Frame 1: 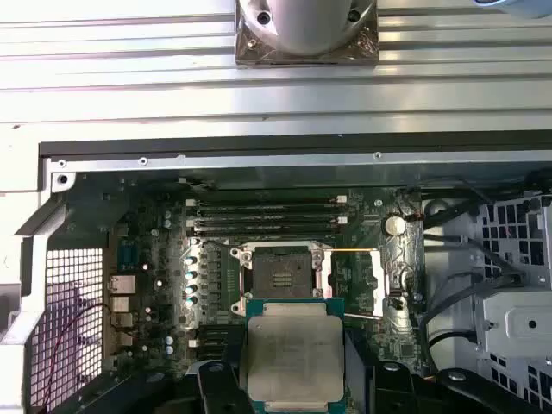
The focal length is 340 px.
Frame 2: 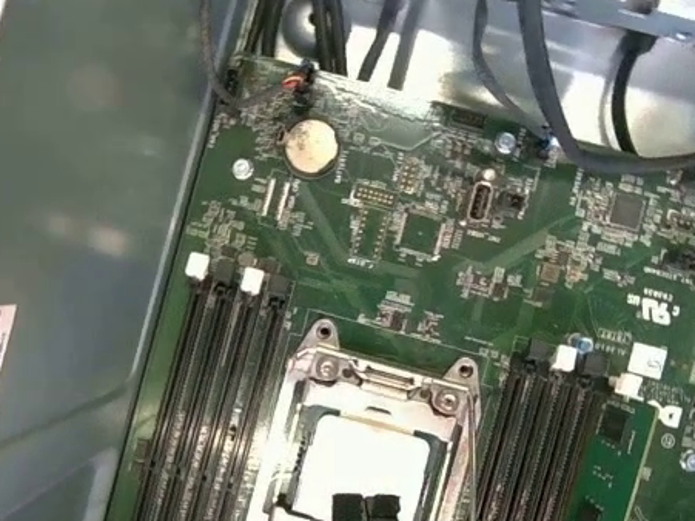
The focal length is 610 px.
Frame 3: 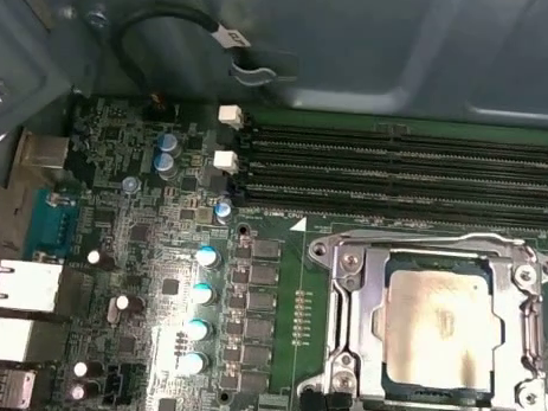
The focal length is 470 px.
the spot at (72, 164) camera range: 0.188 m
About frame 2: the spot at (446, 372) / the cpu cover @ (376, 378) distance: 0.027 m
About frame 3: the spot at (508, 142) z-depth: 0.200 m
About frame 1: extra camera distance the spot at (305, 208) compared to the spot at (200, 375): 0.243 m
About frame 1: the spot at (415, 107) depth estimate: 0.373 m
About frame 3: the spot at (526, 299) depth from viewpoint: 0.178 m
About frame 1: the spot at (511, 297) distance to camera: 0.257 m
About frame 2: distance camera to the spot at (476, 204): 0.224 m
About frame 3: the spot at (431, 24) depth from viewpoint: 0.155 m
